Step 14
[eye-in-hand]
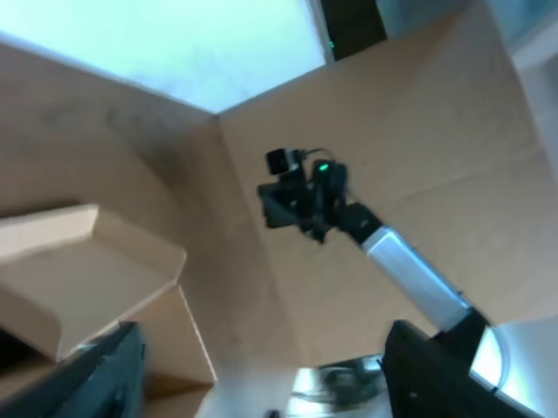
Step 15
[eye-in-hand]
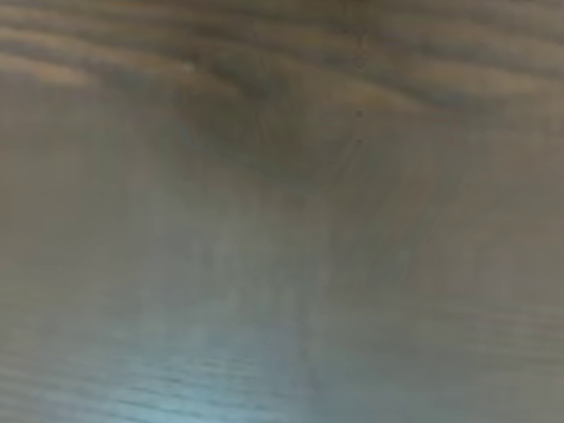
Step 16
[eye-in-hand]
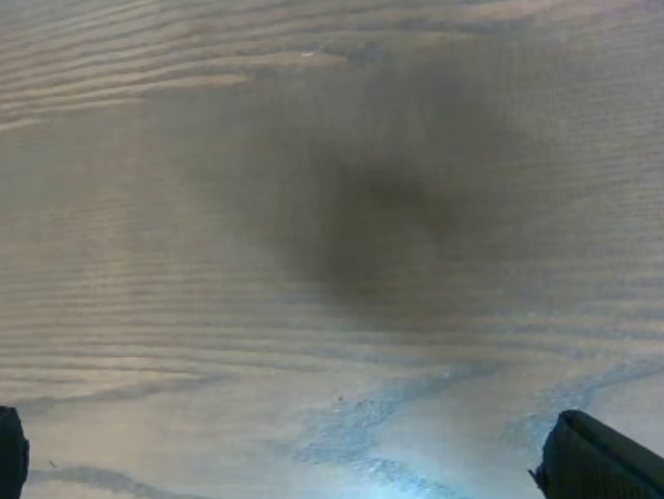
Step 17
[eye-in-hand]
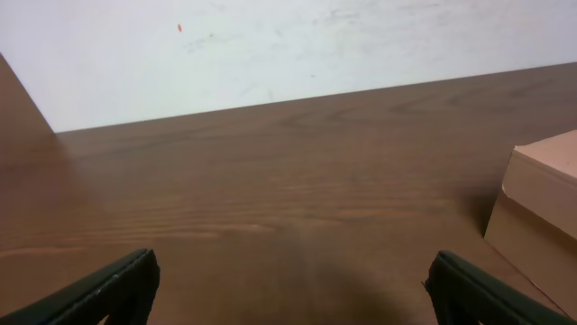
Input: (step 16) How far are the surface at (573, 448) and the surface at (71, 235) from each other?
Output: around 0.337 metres
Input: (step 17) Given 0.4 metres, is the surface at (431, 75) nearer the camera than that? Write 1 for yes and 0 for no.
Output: 0
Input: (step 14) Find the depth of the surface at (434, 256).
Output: around 1.054 metres
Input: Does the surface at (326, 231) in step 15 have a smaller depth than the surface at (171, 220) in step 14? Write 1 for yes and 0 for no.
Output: 1
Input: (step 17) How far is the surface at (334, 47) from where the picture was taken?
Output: around 0.539 metres
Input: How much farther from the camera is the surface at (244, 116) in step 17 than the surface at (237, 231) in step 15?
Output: 0.276 metres
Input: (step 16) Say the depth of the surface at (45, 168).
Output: around 0.370 metres
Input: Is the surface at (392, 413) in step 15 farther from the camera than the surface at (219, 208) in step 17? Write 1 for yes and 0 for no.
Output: 0
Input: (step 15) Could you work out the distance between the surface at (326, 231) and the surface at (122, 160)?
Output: around 0.089 metres
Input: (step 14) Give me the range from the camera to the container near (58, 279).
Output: around 0.358 metres
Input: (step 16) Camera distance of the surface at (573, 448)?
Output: around 0.092 metres
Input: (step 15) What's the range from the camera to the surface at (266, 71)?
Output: around 0.303 metres
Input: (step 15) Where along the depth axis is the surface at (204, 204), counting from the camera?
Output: around 0.297 metres
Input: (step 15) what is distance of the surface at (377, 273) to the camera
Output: around 0.297 metres
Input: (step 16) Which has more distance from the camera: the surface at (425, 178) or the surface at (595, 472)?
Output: the surface at (425, 178)
